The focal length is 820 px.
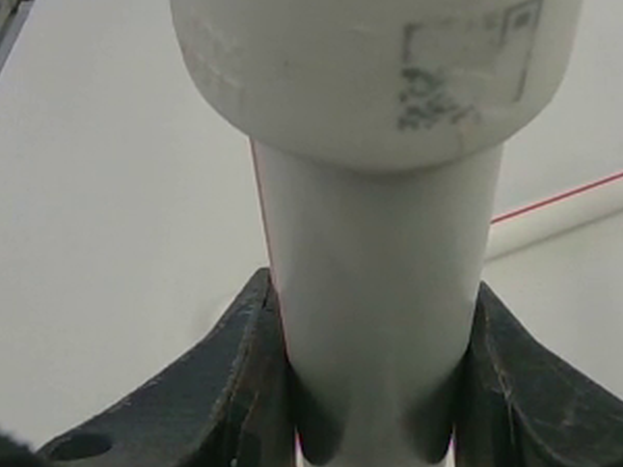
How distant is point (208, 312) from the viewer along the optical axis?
1.519 feet

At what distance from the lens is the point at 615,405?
0.281ft

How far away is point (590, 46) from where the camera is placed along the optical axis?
0.57 metres

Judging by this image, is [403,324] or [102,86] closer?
[403,324]

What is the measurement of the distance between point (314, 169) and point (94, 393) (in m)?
0.39

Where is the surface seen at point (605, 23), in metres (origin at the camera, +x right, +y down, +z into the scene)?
(0.218, -0.156, 0.581)

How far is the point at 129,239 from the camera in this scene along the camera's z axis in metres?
0.50

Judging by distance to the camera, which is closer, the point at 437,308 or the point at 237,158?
the point at 437,308

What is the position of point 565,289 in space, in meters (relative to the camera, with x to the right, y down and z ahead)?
(0.143, 0.032, 0.449)

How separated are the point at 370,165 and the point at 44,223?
0.47m

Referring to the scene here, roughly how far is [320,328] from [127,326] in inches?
15.08

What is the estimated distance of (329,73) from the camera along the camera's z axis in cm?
6.3

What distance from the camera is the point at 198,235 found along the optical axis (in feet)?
1.63

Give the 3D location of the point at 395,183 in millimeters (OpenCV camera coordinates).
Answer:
(8, -5, 76)

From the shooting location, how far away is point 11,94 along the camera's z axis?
585mm

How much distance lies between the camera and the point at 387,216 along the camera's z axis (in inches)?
3.15

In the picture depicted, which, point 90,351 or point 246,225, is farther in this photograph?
point 246,225

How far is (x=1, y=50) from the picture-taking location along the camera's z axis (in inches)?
25.44

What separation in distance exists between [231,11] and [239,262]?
42.2cm

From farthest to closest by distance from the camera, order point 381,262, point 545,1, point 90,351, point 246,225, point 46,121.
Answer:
point 46,121, point 246,225, point 90,351, point 381,262, point 545,1

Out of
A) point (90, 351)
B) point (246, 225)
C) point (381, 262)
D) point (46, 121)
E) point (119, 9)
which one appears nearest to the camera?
point (381, 262)

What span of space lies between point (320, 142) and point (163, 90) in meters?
0.52

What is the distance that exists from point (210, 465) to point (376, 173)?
2.9 centimetres
